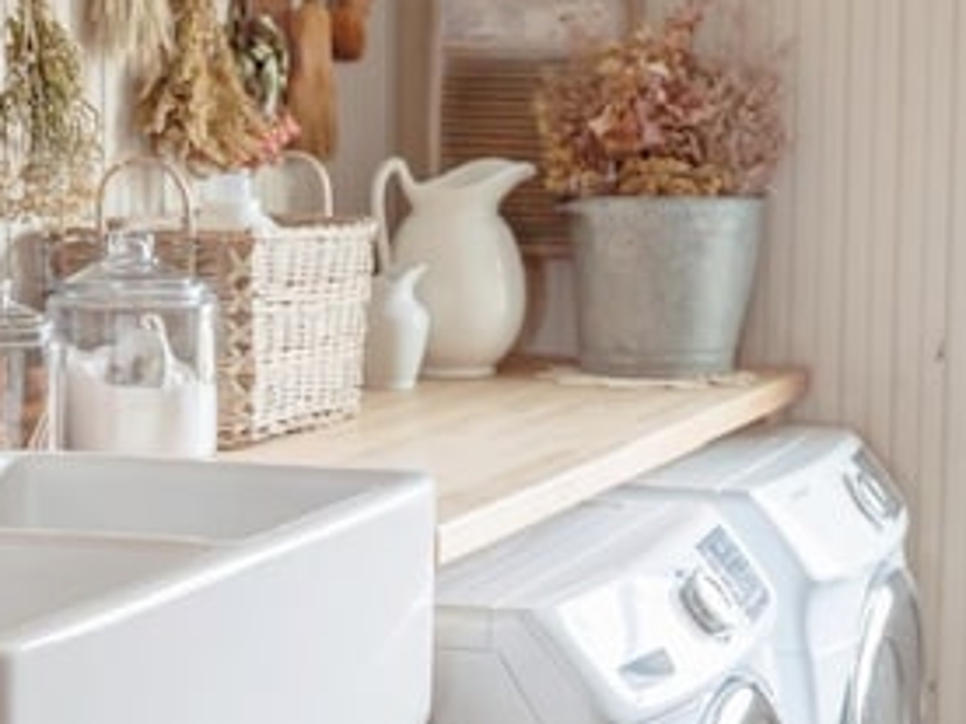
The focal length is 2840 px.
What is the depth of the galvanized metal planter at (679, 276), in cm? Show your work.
Edges: (572, 277), (757, 277)
Physical span ≈ 25.9 cm
Apparent span = 757 - 572 = 185 px
Distance from the camera = focal length * physical span / apparent span = 2840 * 25.9 / 185 = 397.6 cm
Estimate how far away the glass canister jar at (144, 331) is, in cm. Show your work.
Edges: (129, 231), (129, 457)
Physical span ≈ 23.7 cm
Apparent span = 457 - 231 = 226 px
Distance from the camera = focal length * physical span / apparent span = 2840 * 23.7 / 226 = 297.8 cm
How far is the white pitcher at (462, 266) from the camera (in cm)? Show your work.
Edges: (455, 166), (455, 378)
Physical span ≈ 29.8 cm
Apparent span = 378 - 166 = 212 px
Distance from the camera = focal length * physical span / apparent span = 2840 * 29.8 / 212 = 399.2 cm
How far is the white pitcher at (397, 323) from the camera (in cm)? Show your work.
Edges: (402, 270), (393, 395)
Physical span ≈ 16.7 cm
Apparent span = sqrt((402 - 393)^2 + (395 - 270)^2) = 125 px
Distance from the camera = focal length * physical span / apparent span = 2840 * 16.7 / 125 = 379.4 cm
